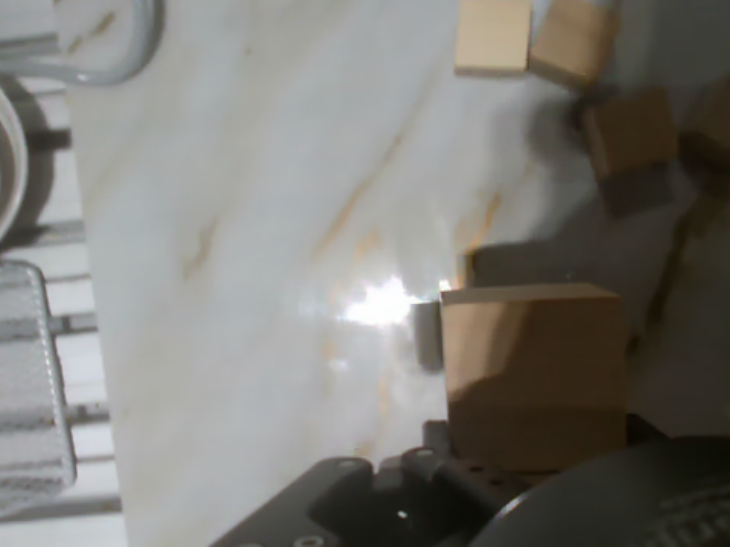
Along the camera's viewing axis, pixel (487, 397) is 188mm out.
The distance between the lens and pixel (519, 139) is 311mm.
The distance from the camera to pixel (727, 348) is 302mm.
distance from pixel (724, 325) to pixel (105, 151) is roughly 298mm
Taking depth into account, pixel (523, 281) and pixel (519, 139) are 65mm apart.
